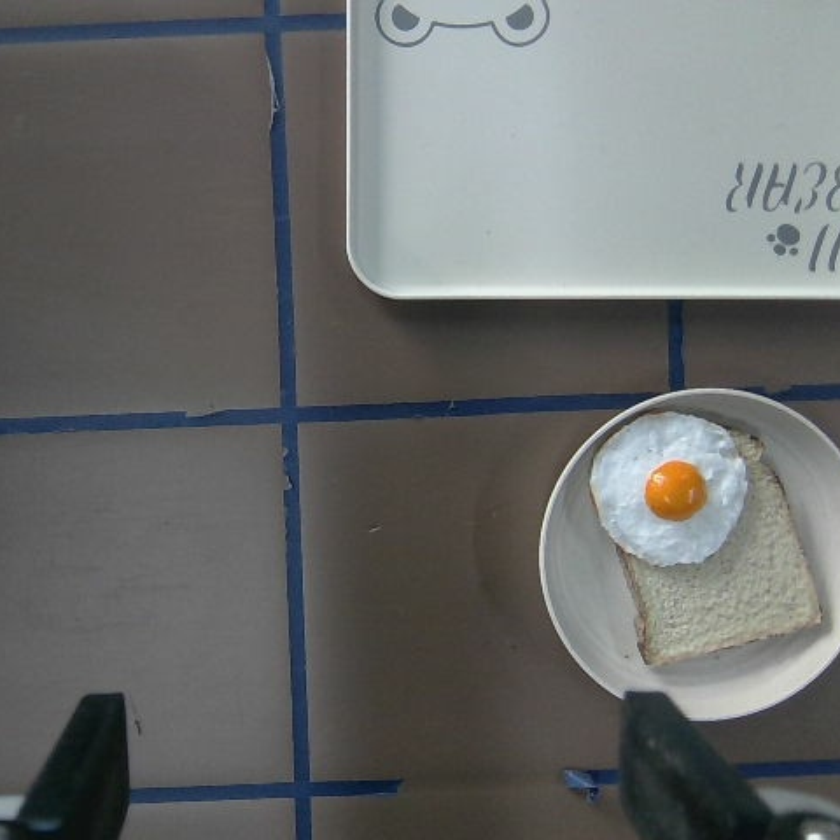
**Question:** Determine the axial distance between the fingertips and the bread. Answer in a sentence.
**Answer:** Along the gripper's pointing direction, the bread lies ahead of the fingertips by 32.0 centimetres.

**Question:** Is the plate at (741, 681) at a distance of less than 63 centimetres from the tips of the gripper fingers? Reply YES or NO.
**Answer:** YES

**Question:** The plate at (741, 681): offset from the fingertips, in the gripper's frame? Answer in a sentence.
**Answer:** Using the gripper's own axes, the move from the fingertips to the plate at (741, 681) is 25.1 centimetres to the right, 13.7 centimetres down and 32.1 centimetres forward.

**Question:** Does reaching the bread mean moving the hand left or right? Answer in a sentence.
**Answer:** Relative to the end effector, the bread falls on the right.

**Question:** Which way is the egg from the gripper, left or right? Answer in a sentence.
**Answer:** With respect to the fingers, the egg is located on the right.

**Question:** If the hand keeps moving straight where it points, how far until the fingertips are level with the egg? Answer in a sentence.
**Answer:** The axial distance from the jaws to the egg is 31.1 centimetres.

